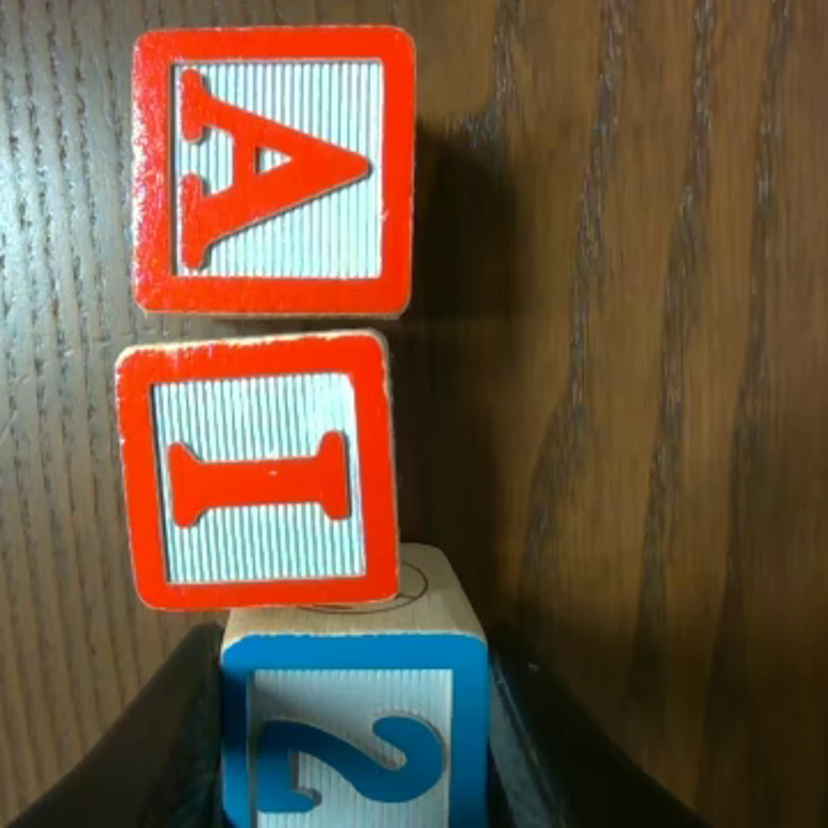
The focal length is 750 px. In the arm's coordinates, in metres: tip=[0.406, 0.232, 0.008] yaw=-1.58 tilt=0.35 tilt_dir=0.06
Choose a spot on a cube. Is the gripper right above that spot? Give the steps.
Cube: pixel (353, 679)
Where the gripper would land: (341, 684)
Error right in the picture: about 0.002 m
Error up in the picture: about 0.007 m
Picture right, in the arm's axes = (cos(yaw), sin(yaw)) = (cos(-1.58), sin(-1.58)) = (-0.009, -1.000)
Picture up, in the arm's axes = (-sin(yaw), cos(yaw)) = (1.000, -0.009)
Move = error right * picture right + error up * picture up = 0.002 * (-0.009, -1.000) + 0.007 * (1.000, -0.009) = (0.007, -0.002) m
New position = tip + move = (0.406, 0.232) + (0.007, -0.002) = (0.413, 0.230) m
Distance to move = sqrt(0.007^2 + (-0.002)^2) = 0.007 m
Lined up (within 0.02 m)? 0.007 < 0.02, so yes
